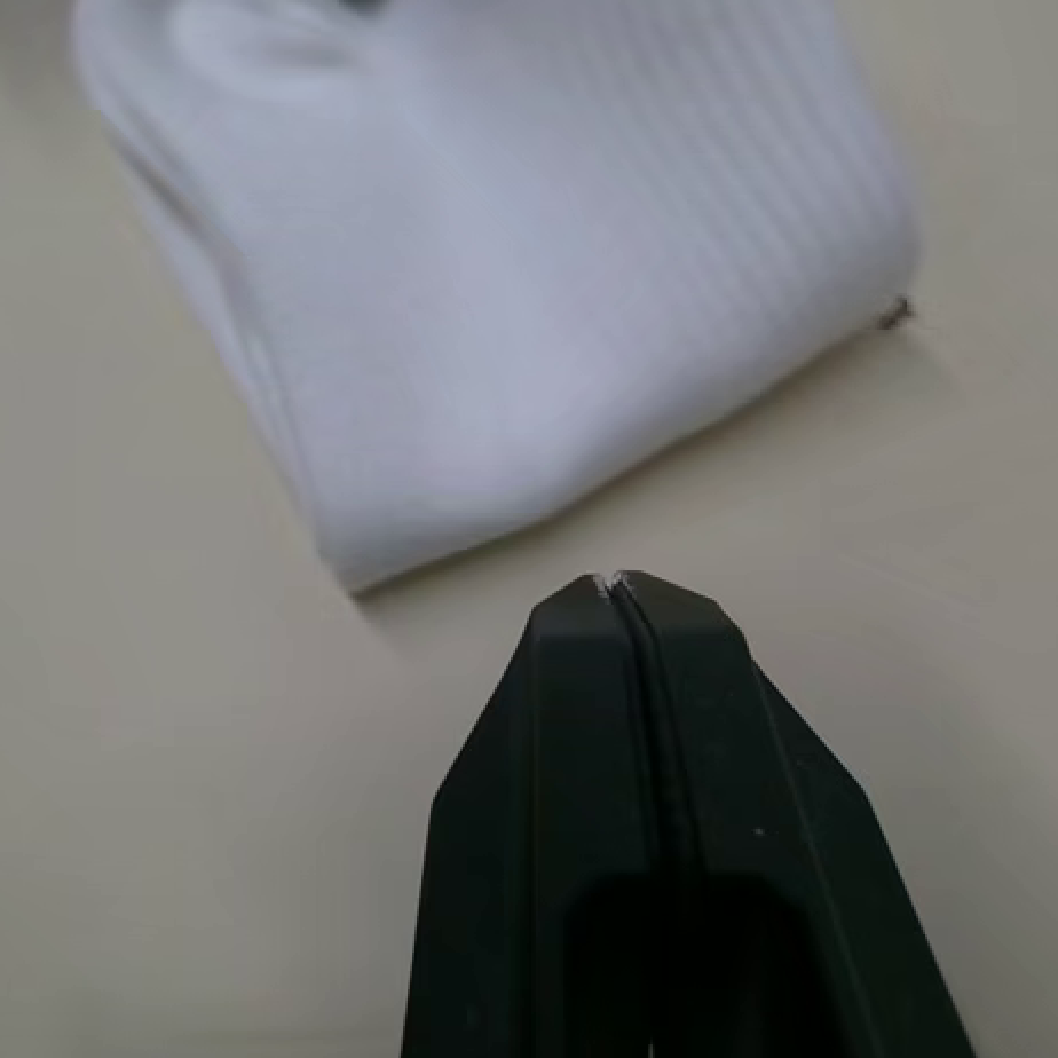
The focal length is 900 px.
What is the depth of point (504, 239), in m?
0.117
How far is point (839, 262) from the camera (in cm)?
10.7
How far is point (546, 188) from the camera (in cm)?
11.8
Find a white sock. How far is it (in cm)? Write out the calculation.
Pixel: (502, 225)
Edge pixels: (189, 290), (841, 45)
Size in pixels = √((841 − 189)² + (290 − 45)²) = 697 px
Physical size ≈ 8.9 cm
Depth = focal length × physical size / size in pixels = 900 × 8.9 / 697 = 11.5 cm
